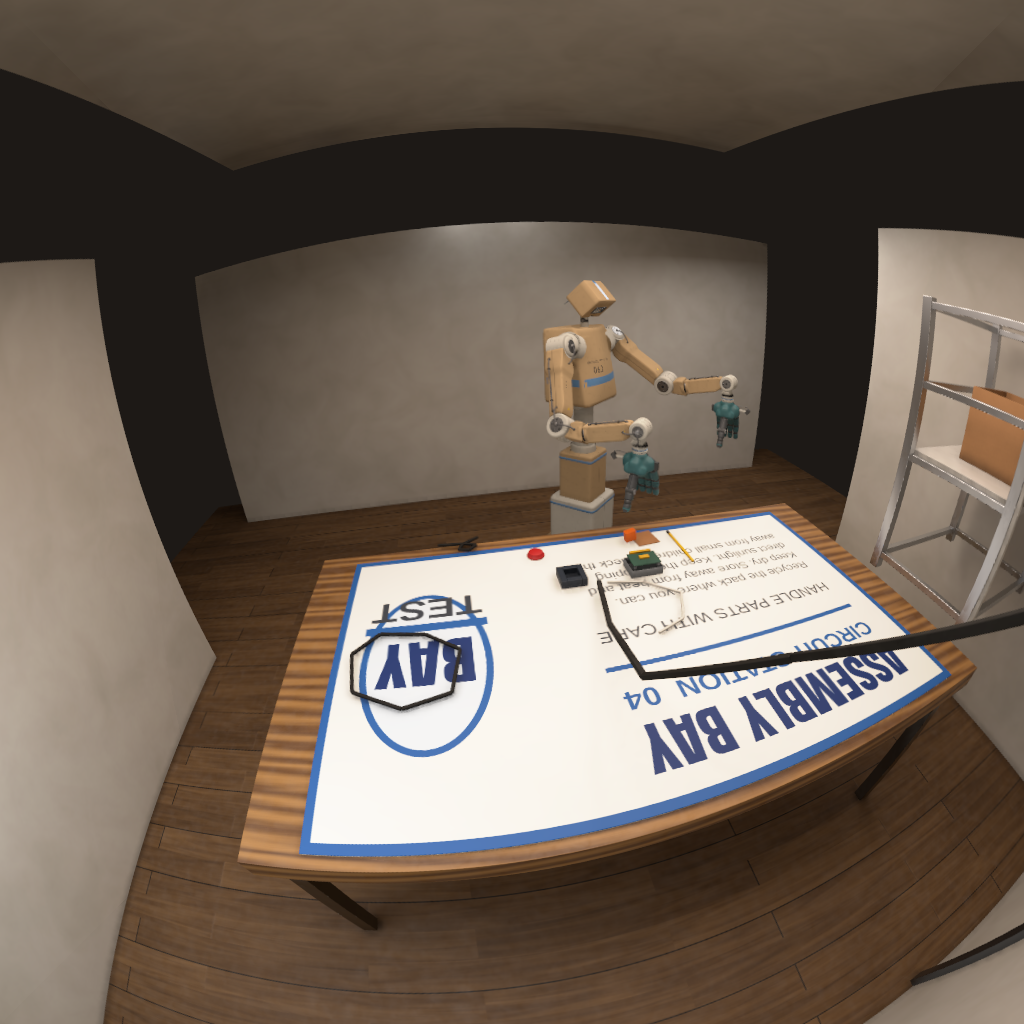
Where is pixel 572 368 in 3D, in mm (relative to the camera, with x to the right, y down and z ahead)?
(249, -590, 1796)

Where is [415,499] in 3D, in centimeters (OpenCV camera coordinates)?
(-87.4, -11.3, 405.2)

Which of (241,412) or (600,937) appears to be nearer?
(600,937)

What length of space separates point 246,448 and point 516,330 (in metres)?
2.591

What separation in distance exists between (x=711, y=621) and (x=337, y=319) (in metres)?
3.397

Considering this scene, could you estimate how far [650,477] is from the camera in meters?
1.679

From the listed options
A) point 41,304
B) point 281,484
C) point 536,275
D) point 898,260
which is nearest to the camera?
point 41,304

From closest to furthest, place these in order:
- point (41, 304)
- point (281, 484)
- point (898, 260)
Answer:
1. point (41, 304)
2. point (898, 260)
3. point (281, 484)

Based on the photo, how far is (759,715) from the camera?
0.931 m

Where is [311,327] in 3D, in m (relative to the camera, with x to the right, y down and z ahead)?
(-1.630, -1.500, 3.240)

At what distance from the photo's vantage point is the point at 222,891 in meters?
1.049

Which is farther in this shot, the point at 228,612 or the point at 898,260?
the point at 228,612

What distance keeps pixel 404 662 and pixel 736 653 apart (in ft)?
3.075

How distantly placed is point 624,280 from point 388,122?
2.326m

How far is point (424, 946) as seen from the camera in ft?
3.251

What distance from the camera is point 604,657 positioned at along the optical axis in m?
1.182

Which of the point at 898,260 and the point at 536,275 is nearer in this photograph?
the point at 898,260

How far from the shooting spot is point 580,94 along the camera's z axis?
2153 millimetres

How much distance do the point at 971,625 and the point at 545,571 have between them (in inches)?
52.60

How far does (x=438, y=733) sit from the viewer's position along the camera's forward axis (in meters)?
0.982

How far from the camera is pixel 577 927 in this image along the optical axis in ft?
3.434

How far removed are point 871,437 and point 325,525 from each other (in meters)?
4.175

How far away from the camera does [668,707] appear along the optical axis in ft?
3.288
